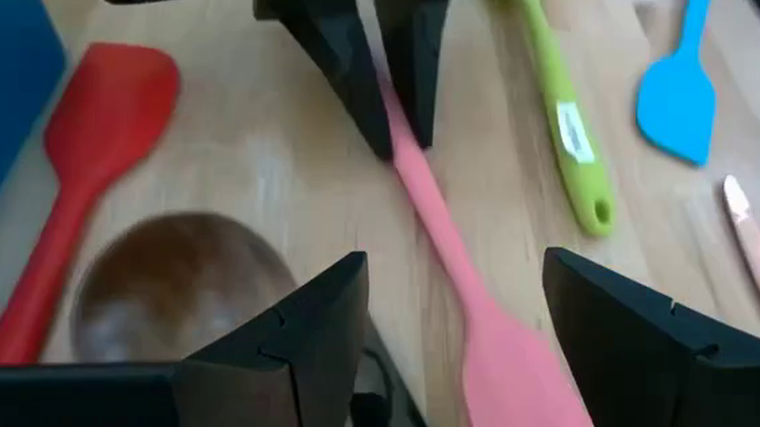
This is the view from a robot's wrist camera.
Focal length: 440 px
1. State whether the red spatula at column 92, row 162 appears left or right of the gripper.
left
